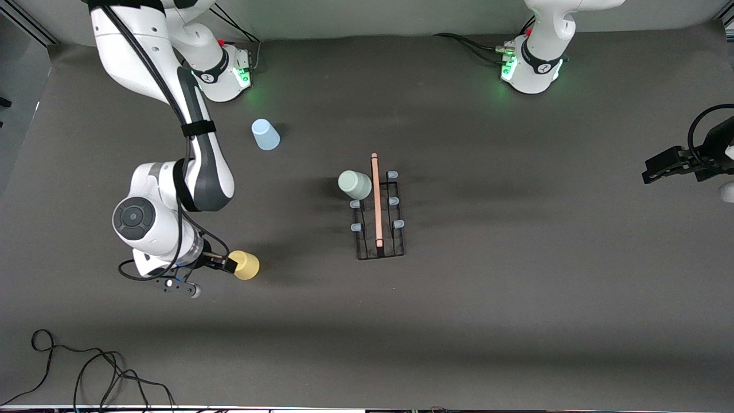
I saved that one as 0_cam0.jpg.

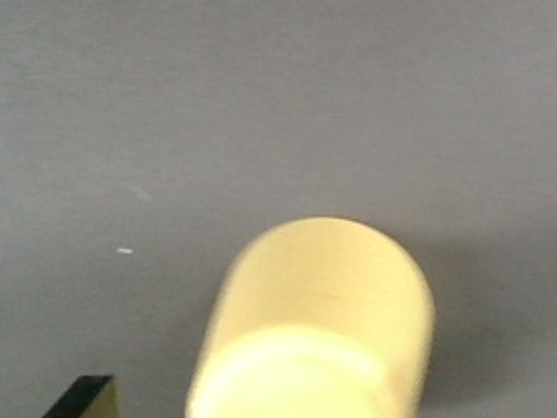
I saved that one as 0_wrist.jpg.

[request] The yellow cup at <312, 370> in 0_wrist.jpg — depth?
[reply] 8.0 in.
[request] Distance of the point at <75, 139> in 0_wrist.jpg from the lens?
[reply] 11.3 in.
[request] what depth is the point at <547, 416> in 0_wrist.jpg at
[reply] 11.4 in.
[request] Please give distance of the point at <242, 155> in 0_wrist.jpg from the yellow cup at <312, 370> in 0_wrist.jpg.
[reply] 4.0 in.
